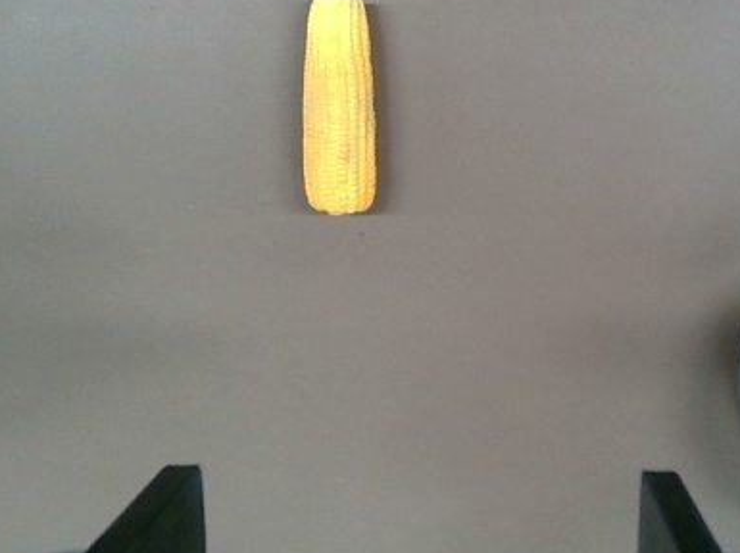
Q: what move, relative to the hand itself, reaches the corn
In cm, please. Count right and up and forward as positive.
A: (-8.0, 11.3, 35.9)
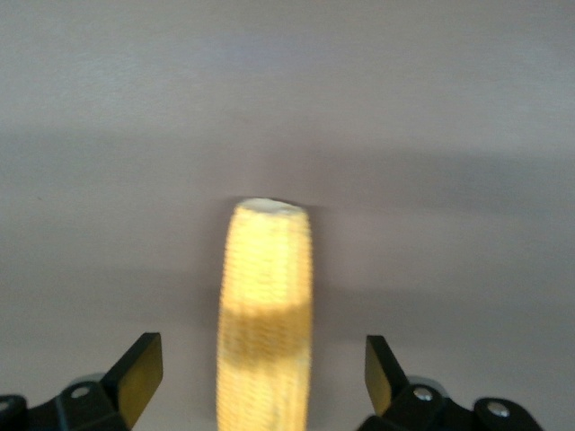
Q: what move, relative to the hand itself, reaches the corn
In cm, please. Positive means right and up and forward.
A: (-0.1, 0.7, -0.2)
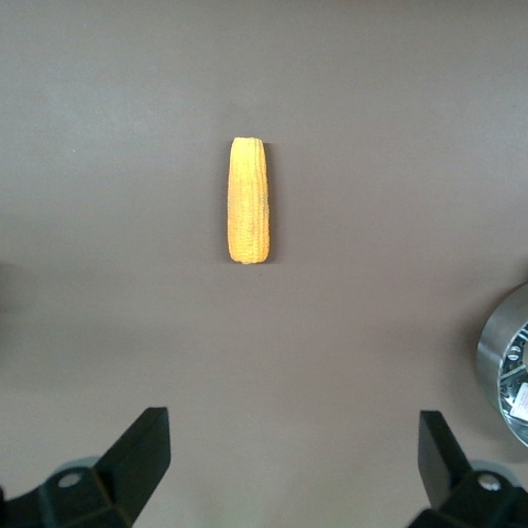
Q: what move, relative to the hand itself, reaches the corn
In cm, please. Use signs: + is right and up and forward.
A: (-7.8, 8.7, 36.0)
